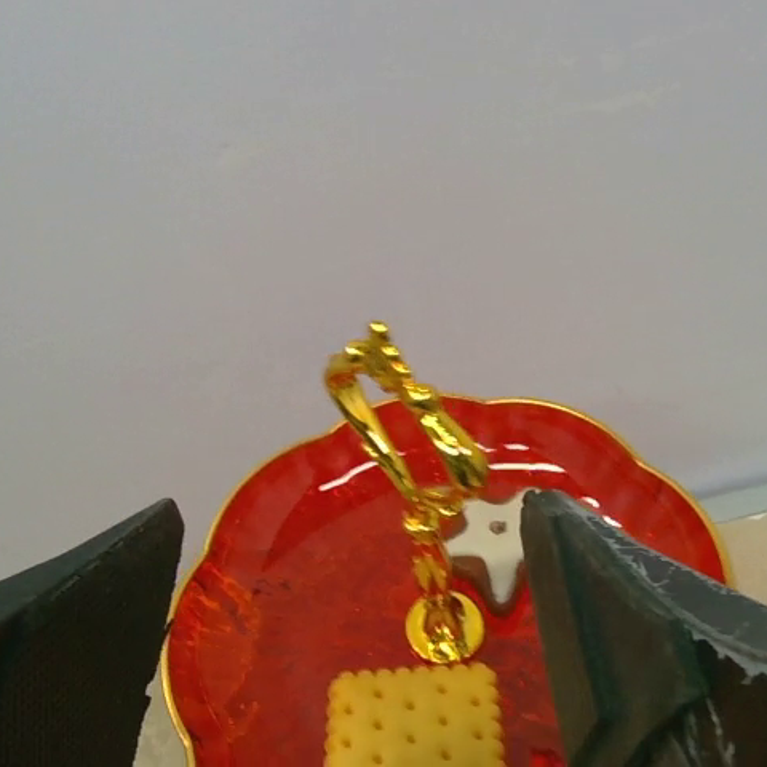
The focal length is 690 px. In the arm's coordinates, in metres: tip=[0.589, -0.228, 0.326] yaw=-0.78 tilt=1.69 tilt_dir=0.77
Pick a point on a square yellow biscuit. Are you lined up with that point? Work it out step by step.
Square yellow biscuit: at (414, 723)
Spot straight below the gripper: (417, 665)
Offset right in the picture ≈ -0.001 m
Offset up in the picture ≈ -0.016 m
Picture right, in the arm's axes = (cos(yaw), sin(yaw)) = (cos(-0.78), sin(-0.78)) = (0.711, -0.703)
Picture up, in the arm's axes = (-sin(yaw), cos(yaw)) = (0.703, 0.711)
Move = offset right × picture right + offset up × picture up = -0.001 × (0.711, -0.703) + (-0.016) × (0.703, 0.711) = (-0.012, -0.011) m
Target = tip + move = (0.589, -0.228) + (-0.012, -0.011) = (0.577, -0.239) m
Distance to move = √((-0.012)² + (-0.011)²) = 0.016 m
Lined up (within 0.02 m)? 0.016 < 0.02, so yes
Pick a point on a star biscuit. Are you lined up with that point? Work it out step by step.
Star biscuit: at (489, 540)
Spot straight below the gripper: (417, 665)
Offset right in the picture ≈ 0.024 m
Offset up in the picture ≈ 0.038 m
Picture right, in the arm's axes = (cos(yaw), sin(yaw)) = (cos(-0.78), sin(-0.78)) = (0.711, -0.703)
Picture up, in the arm's axes = (-sin(yaw), cos(yaw)) = (0.703, 0.711)
Move = offset right × picture right + offset up × picture up = 0.024 × (0.711, -0.703) + 0.038 × (0.703, 0.711) = (0.044, 0.010) m
Target = tip + move = (0.589, -0.228) + (0.044, 0.010) = (0.633, -0.218) m
Distance to move = √(0.044² + 0.010²) = 0.045 m
Lined up (within 0.02 m)? 0.045 ≥ 0.02, so no
